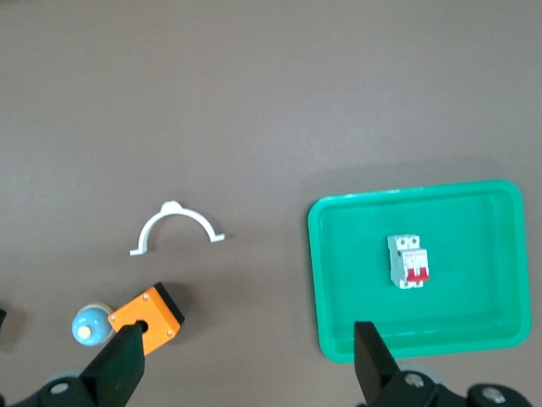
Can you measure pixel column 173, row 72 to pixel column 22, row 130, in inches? About 10 in.
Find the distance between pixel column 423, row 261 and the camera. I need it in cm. About 52 cm.
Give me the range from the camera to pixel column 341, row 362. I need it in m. About 0.56 m.
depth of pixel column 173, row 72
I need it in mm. About 567 mm.
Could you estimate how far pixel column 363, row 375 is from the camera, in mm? About 135 mm.
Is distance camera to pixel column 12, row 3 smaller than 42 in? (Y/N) Y.
